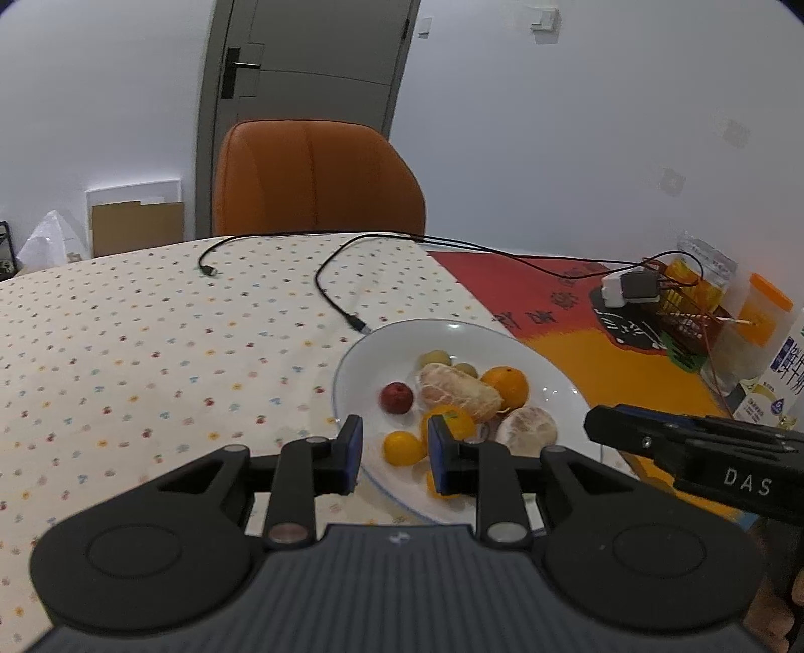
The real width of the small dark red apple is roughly 2.5 cm.
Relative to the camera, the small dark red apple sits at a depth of 27.6 cm.
